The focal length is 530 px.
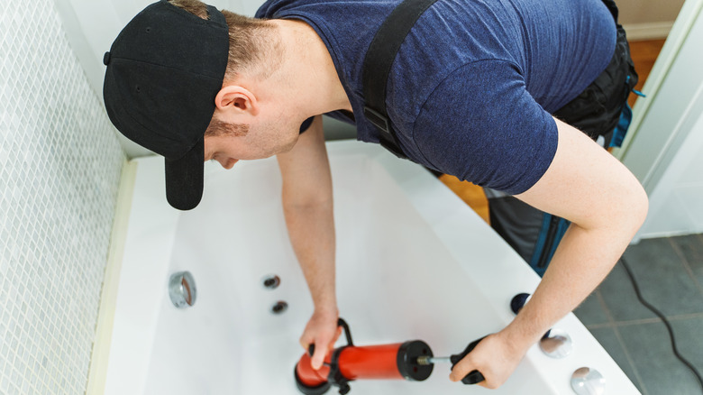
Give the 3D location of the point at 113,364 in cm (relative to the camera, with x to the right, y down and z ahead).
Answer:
(-37, 26, 82)

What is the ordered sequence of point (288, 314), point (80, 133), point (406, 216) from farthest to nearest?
point (288, 314)
point (406, 216)
point (80, 133)

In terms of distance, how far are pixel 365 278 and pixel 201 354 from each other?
452 millimetres

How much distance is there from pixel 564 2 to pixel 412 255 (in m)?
0.56

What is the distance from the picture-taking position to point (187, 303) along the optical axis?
101 cm

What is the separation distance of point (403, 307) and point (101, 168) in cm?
69

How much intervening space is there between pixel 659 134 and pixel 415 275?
761mm

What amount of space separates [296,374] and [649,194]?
41.8 inches

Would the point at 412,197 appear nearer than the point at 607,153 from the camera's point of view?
No

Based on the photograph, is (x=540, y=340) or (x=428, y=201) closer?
(x=540, y=340)

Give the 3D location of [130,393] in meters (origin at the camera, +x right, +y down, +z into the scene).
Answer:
(-0.33, 0.29, 0.79)

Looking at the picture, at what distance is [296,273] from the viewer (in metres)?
1.33

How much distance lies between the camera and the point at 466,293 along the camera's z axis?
953mm

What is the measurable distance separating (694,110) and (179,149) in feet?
3.89

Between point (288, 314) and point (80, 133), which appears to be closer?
point (80, 133)

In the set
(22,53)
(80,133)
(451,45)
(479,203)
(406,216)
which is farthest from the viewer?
(479,203)

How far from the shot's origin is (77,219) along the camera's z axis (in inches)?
34.4

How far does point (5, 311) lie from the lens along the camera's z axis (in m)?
0.64

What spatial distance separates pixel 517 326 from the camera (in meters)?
0.79

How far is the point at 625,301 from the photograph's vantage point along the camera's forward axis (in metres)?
1.47

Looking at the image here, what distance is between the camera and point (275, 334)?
1.32 metres

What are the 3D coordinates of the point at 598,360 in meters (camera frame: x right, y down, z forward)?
(0.37, 0.25, 0.80)

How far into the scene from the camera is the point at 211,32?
642mm
